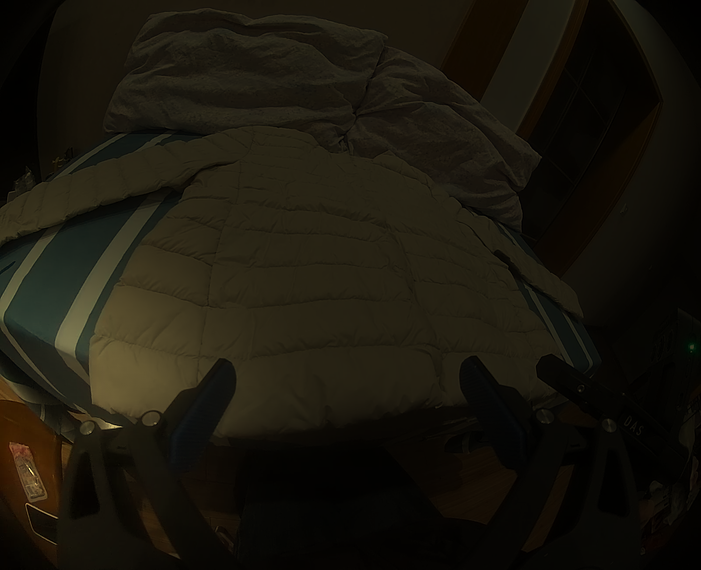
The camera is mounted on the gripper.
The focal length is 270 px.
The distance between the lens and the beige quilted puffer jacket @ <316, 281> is 23 cm.
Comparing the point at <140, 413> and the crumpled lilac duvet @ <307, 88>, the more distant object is the crumpled lilac duvet @ <307, 88>.
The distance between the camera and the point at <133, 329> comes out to 14 cm.
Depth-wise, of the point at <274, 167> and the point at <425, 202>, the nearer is the point at <274, 167>.
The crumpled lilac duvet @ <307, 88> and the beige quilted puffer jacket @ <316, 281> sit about 49 cm from each other.
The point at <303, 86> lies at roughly 46 cm from the camera.
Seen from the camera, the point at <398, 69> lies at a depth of 49 cm.
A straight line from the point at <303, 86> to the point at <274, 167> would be 26 cm long.
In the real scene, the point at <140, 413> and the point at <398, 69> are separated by 75 cm, point to point.
